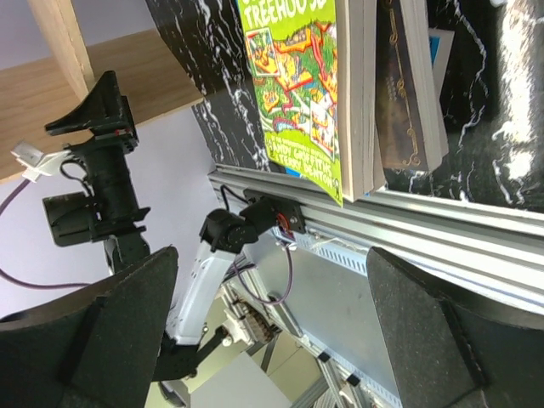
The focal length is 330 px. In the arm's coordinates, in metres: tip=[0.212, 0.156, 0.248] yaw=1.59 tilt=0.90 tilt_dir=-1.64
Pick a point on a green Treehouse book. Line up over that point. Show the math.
Green Treehouse book: pixel (290, 33)
Where the gripper would land: (517, 91)
Offset right in the picture: about -0.131 m
Offset up in the picture: about 0.033 m
Picture right, in the arm's axes = (cos(yaw), sin(yaw)) = (cos(1.59), sin(1.59)) = (-0.019, 1.000)
Picture up, in the arm's axes = (-sin(yaw), cos(yaw)) = (-1.000, -0.019)
Move = offset right * picture right + offset up * picture up = -0.131 * (-0.019, 1.000) + 0.033 * (-1.000, -0.019) = (-0.031, -0.132) m
New position = tip + move = (0.212, 0.156) + (-0.031, -0.132) = (0.181, 0.024) m
Distance to move = sqrt((-0.031)^2 + (-0.132)^2) = 0.136 m
Lined up to begin with (within 0.02 m)? 0.136 >= 0.02, so no
